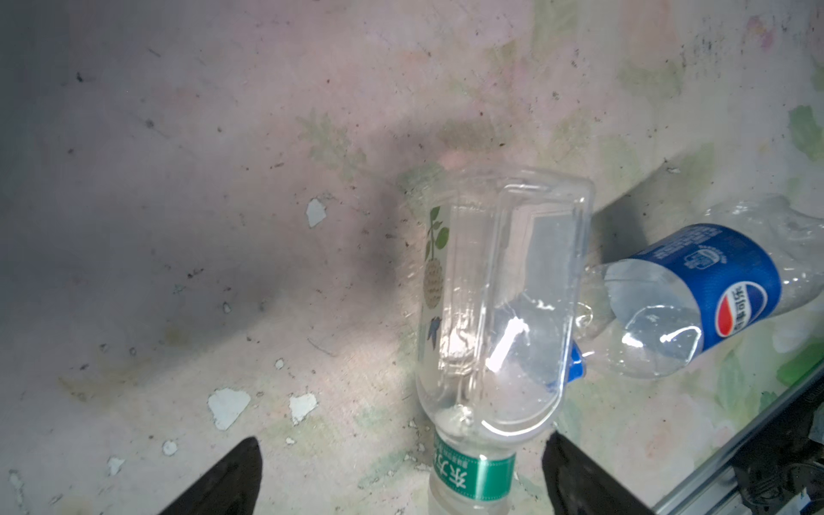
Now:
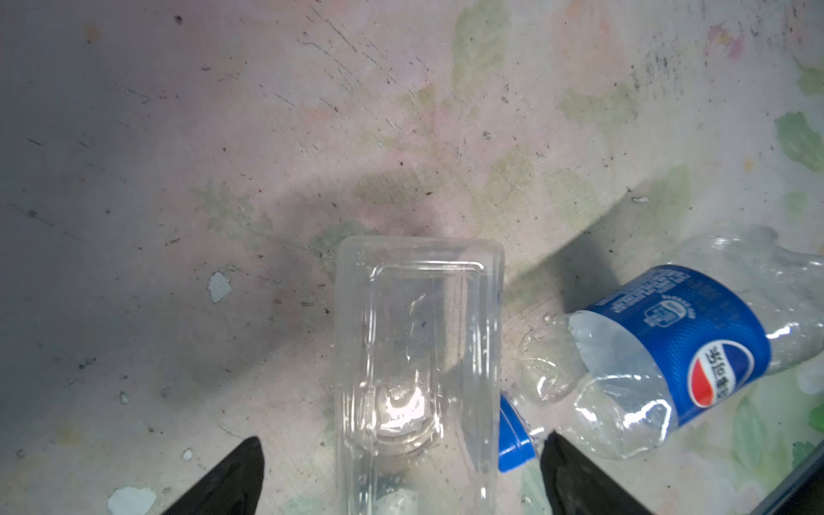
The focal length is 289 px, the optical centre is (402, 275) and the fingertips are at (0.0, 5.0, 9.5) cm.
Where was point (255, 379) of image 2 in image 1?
[342, 300]
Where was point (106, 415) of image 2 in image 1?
[210, 322]
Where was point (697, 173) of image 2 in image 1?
[721, 151]
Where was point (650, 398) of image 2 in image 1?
[685, 324]
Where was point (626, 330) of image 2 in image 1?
[669, 271]
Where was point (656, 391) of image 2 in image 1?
[690, 319]
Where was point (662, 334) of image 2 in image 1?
[700, 274]
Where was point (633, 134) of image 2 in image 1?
[675, 110]
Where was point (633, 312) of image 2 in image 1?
[674, 258]
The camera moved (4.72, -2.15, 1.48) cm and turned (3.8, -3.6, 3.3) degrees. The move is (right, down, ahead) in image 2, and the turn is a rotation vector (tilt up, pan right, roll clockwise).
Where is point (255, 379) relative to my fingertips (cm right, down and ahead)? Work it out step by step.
Same point in image 1: (342, 300)
Lens distortion: small
Corrected for the turn = (342, 300) rotated by (-3.8, 3.6, -3.3) degrees = (362, 322)
Shift in x = 362 - 255 = 107 px
Pixels from centre = 362 - 402 = -40 px
Depth = (focal length * move right - pixels from centre * move ahead) / shift = (289 * 4.72 - (-40) * 1.48) / 107 = (1364.08 - (-59.2)) / 107 = 1423.28 / 107 = 13.3 cm
Right of the camera ~ -6.7 cm
Down from the camera ~ 4.4 cm
Offset = (right, down, depth) - fingertips = (-6.7, 4.4, 13.3) - (0.0, 5.0, 9.5) = (-6.7, -0.6, 3.8) cm
If I closed now, would that point be between the fingertips? no
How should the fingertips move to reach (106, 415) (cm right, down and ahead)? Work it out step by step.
Same point in image 1: (210, 322)
Lens distortion: small
Corrected for the turn = (210, 322) rotated by (-3.8, 3.6, -3.3) degrees = (236, 350)
Shift in x = 236 - 106 = 130 px
Pixels from centre = 236 - 402 = -166 px
Depth = (focal length * move right - pixels from centre * move ahead) / shift = (289 * 4.72 - (-166) * 1.48) / 130 = (1364.08 - (-245.68)) / 130 = 1609.76 / 130 = 12.4 cm
Right of the camera ~ -12.8 cm
Down from the camera ~ 5.6 cm
Offset = (right, down, depth) - fingertips = (-12.8, 5.6, 12.4) - (0.0, 5.0, 9.5) = (-12.8, 0.6, 2.9) cm
If I closed now, would that point be between the fingertips? no
